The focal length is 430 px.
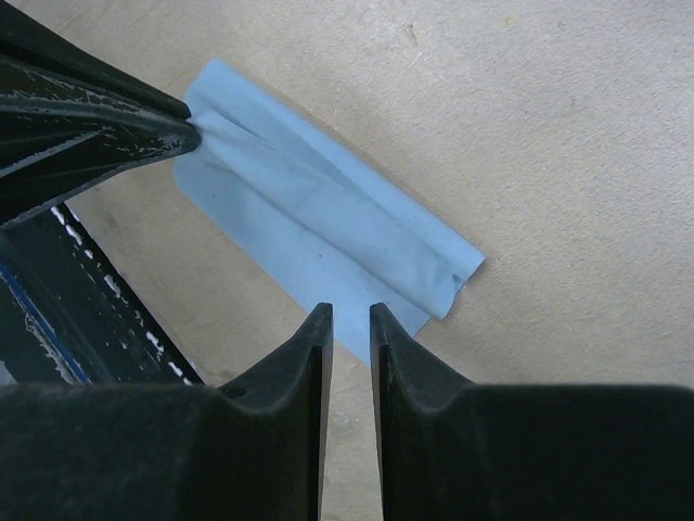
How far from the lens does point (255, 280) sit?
0.649 feet

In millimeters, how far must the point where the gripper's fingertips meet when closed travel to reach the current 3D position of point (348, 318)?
35

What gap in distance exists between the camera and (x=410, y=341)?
107 millimetres

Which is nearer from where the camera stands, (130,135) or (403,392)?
(403,392)

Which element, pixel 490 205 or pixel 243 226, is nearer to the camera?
pixel 490 205

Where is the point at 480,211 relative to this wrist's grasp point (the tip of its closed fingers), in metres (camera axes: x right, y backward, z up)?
(0.048, -0.008, 0.036)

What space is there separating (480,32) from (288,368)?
0.131m

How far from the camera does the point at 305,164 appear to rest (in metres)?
0.175

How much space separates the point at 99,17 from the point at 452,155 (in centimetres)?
18.1

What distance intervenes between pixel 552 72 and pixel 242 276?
150mm

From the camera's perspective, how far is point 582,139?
0.465 ft

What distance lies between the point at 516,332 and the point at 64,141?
6.58 inches

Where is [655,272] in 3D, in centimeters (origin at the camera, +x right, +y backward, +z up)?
(10.2, -14.2, -0.2)

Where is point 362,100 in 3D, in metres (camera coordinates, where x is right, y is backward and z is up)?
(0.003, -0.165, 0.064)

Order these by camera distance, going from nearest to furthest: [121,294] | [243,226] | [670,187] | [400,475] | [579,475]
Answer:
[579,475], [400,475], [670,187], [243,226], [121,294]

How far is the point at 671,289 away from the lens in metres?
0.141

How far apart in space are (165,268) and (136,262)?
0.019m

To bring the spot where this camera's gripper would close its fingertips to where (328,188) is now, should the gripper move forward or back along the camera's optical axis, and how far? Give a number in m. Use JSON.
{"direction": "forward", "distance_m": 0.023}

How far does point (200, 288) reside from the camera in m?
0.210

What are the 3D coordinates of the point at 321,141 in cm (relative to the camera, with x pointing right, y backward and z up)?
(-1.3, -17.1, 5.0)

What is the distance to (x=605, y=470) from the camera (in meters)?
0.031

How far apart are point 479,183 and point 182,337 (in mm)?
164

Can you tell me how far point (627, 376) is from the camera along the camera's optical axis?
0.494 feet

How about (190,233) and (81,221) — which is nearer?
(190,233)

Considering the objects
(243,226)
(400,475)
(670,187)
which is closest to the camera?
(400,475)

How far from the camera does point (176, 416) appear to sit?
3.3cm

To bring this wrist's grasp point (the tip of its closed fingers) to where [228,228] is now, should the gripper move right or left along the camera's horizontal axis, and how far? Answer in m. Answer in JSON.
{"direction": "left", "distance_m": 0.057}
